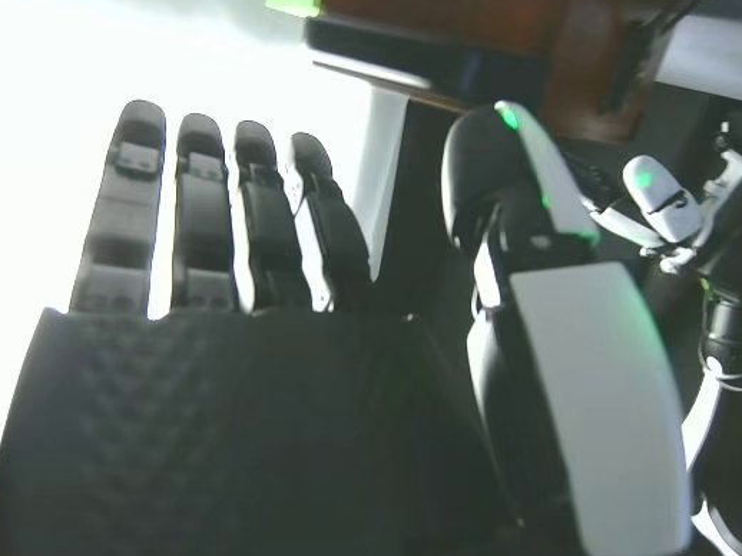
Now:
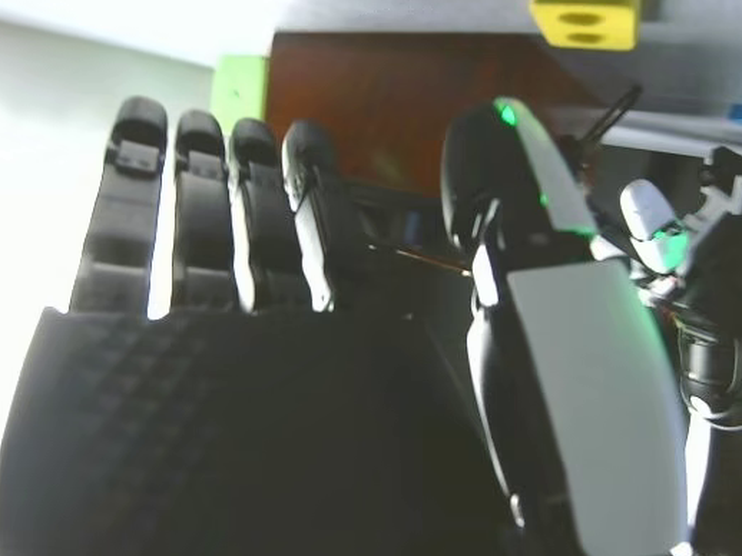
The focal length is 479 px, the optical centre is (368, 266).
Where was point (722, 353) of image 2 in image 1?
out of view
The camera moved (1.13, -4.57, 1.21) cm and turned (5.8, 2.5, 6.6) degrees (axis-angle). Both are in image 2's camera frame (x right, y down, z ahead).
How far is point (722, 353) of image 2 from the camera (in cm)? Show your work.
In image 1: out of view, so can't triangulate
Estimated depth ≈ 61.4 cm
